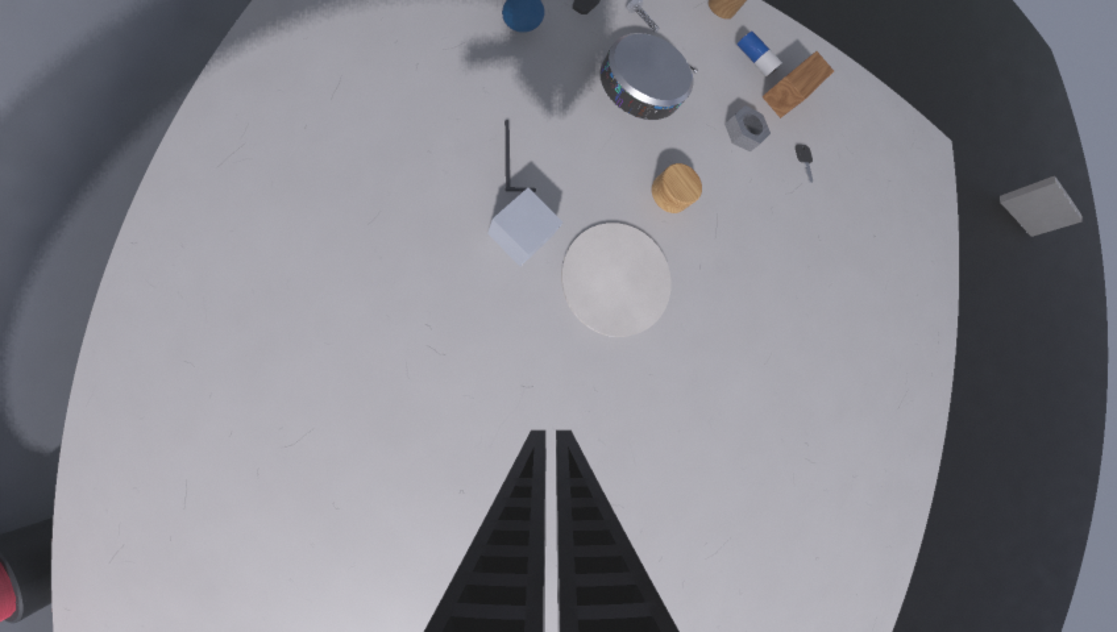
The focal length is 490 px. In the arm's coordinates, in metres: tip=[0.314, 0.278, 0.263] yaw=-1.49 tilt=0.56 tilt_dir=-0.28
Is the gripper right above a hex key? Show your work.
Hex key: pixel (507, 161)
Spot straight below the gripper: (485, 408)
Error right in the image ≈ 0.013 m
Error up in the image ≈ 0.200 m
Image right, in the arm's axes = (cos(yaw), sin(yaw)) = (cos(-1.49), sin(-1.49)) = (0.081, -0.997)
Image up, in the arm's axes = (-sin(yaw), cos(yaw)) = (0.997, 0.081)
Move = error right * image right + error up * image up = 0.013 * (0.081, -0.997) + 0.200 * (0.997, 0.081) = (0.200, 0.003) m
Target = tip + move = (0.314, 0.278) + (0.200, 0.003) = (0.514, 0.281) m
Length of the move = sqrt(0.200^2 + 0.003^2) = 0.200 m
Lined up (within 0.02 m)? 0.200 >= 0.02, so no
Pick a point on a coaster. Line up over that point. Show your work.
Coaster: pixel (615, 279)
Spot straight below the gripper: (485, 408)
Error right in the image ≈ 0.104 m
Error up in the image ≈ 0.103 m
Image right, in the arm's axes = (cos(yaw), sin(yaw)) = (cos(-1.49), sin(-1.49)) = (0.081, -0.997)
Image up, in the arm's axes = (-sin(yaw), cos(yaw)) = (0.997, 0.081)
Move = error right * image right + error up * image up = 0.104 * (0.081, -0.997) + 0.103 * (0.997, 0.081) = (0.111, -0.095) m
Target = tip + move = (0.314, 0.278) + (0.111, -0.095) = (0.425, 0.183) m
Length of the move = sqrt(0.111^2 + (-0.095)^2) = 0.146 m
Lined up to begin with (within 0.02 m)? 0.146 >= 0.02, so no
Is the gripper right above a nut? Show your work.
Nut: pixel (752, 124)
Spot straight below the gripper: (485, 408)
Error right in the image ≈ 0.260 m
Error up in the image ≈ 0.277 m
Image right, in the arm's axes = (cos(yaw), sin(yaw)) = (cos(-1.49), sin(-1.49)) = (0.081, -0.997)
Image up, in the arm's axes = (-sin(yaw), cos(yaw)) = (0.997, 0.081)
Move = error right * image right + error up * image up = 0.260 * (0.081, -0.997) + 0.277 * (0.997, 0.081) = (0.297, -0.237) m
Target = tip + move = (0.314, 0.278) + (0.297, -0.237) = (0.611, 0.041) m
Length of the move = sqrt(0.297^2 + (-0.237)^2) = 0.380 m
Lined up (within 0.02 m)? 0.380 >= 0.02, so no
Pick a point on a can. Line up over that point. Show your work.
Can: pixel (646, 77)
Spot straight below the gripper: (485, 408)
Error right in the image ≈ 0.128 m
Error up in the image ≈ 0.286 m
Image right, in the arm's axes = (cos(yaw), sin(yaw)) = (cos(-1.49), sin(-1.49)) = (0.081, -0.997)
Image up, in the arm's axes = (-sin(yaw), cos(yaw)) = (0.997, 0.081)
Move = error right * image right + error up * image up = 0.128 * (0.081, -0.997) + 0.286 * (0.997, 0.081) = (0.296, -0.104) m
Target = tip + move = (0.314, 0.278) + (0.296, -0.104) = (0.610, 0.174) m
Length of the move = sqrt(0.296^2 + (-0.104)^2) = 0.314 m
Lined up to begin with (within 0.02 m)? 0.314 >= 0.02, so no
